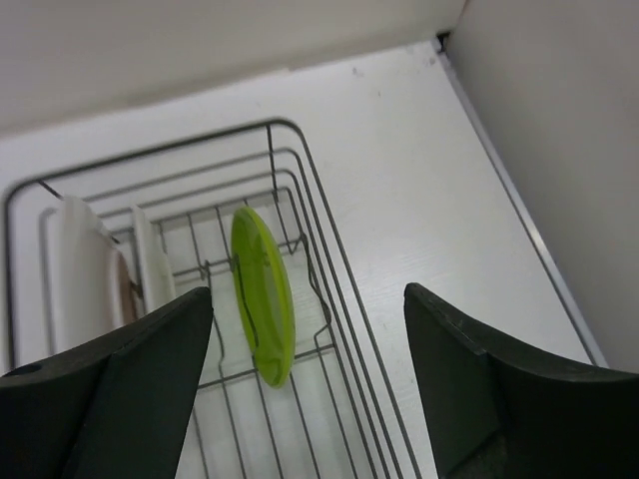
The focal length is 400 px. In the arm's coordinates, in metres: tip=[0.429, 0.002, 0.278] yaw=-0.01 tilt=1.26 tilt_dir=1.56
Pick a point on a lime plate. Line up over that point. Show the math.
Lime plate: at (263, 288)
Going straight down, the gripper lands at: (315, 358)
Error right in the picture ≈ -0.038 m
Error up in the picture ≈ 0.042 m
Picture right, in the arm's axes = (cos(yaw), sin(yaw)) = (cos(-0.01), sin(-0.01)) = (1.000, -0.010)
Picture up, in the arm's axes = (-sin(yaw), cos(yaw)) = (0.010, 1.000)
Move = error right × picture right + error up × picture up = -0.038 × (1.000, -0.010) + 0.042 × (0.010, 1.000) = (-0.038, 0.042) m
Goal = tip + move = (0.429, 0.002) + (-0.038, 0.042) = (0.391, 0.044) m
Length of the move = √((-0.038)² + 0.042²) = 0.057 m
Lined up before moving (within 0.02 m)? 0.057 ≥ 0.02, so no
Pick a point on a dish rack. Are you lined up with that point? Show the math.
Dish rack: at (331, 424)
Going straight down, the gripper lands at: (315, 358)
Error right in the picture ≈ 0.016 m
Error up in the picture ≈ -0.059 m
Picture right, in the arm's axes = (cos(yaw), sin(yaw)) = (cos(-0.01), sin(-0.01)) = (1.000, -0.010)
Picture up, in the arm's axes = (-sin(yaw), cos(yaw)) = (0.010, 1.000)
Move = error right × picture right + error up × picture up = 0.016 × (1.000, -0.010) + (-0.059) × (0.010, 1.000) = (0.015, -0.059) m
Goal = tip + move = (0.429, 0.002) + (0.015, -0.059) = (0.444, -0.057) m
Length of the move = √(0.015² + (-0.059)²) = 0.061 m
Lined up (within 0.02 m)? 0.061 ≥ 0.02, so no
